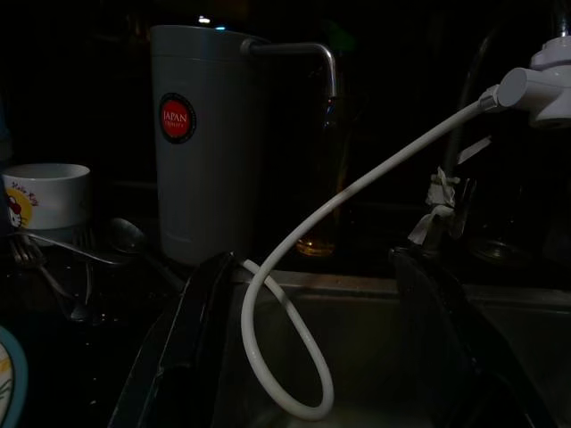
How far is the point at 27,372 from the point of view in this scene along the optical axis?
18.2 centimetres

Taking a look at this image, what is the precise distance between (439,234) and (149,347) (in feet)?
1.45

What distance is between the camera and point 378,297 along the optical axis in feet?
1.41

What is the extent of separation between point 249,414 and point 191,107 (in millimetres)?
330

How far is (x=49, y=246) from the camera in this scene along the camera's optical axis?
15.40 inches

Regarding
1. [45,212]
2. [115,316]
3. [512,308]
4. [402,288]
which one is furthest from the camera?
[512,308]

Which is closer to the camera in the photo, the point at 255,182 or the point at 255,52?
the point at 255,52

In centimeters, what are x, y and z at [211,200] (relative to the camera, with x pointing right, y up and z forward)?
(-7.5, 0.7, 37.0)

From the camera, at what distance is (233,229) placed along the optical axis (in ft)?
1.28

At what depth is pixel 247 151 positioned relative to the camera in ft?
1.21

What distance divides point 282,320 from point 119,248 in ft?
0.66

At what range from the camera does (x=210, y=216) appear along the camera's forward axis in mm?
375

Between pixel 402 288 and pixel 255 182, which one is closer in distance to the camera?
pixel 402 288

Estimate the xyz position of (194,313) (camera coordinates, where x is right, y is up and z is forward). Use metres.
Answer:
(-0.019, -0.022, 0.075)

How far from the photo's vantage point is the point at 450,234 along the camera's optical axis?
0.42m

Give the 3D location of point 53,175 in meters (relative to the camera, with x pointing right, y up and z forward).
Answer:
(-0.271, 0.037, 0.420)

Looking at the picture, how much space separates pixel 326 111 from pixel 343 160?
0.06 meters

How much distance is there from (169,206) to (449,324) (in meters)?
0.35

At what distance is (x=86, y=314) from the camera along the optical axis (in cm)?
29.4

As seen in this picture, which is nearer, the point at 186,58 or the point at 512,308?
the point at 186,58

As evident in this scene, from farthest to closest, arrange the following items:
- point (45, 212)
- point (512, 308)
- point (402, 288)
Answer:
point (512, 308)
point (45, 212)
point (402, 288)

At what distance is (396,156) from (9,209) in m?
0.40

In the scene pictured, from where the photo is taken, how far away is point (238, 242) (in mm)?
403
